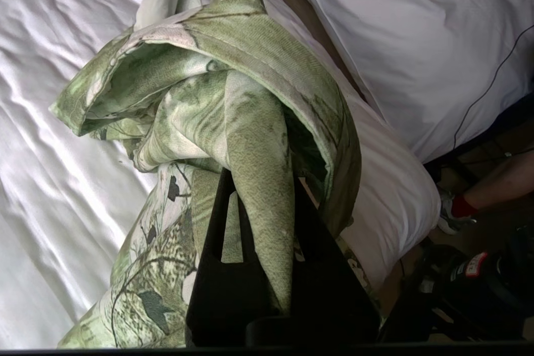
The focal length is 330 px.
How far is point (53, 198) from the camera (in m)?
0.352
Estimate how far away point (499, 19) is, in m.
0.925
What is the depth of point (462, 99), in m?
0.977
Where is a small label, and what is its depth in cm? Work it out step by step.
Pixel: (476, 261)
Opposite edges: (470, 277), (479, 254)
Size in pixels = sqrt((479 - 470)^2 + (277 - 254)^2) = 25 px
Actual size ≈ 3.3 cm
Distance from the camera = focal length * actual size / size in pixels = 330 * 3.3 / 25 = 43.6 cm
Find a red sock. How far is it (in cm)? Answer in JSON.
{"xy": [462, 210], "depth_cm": 128.8}
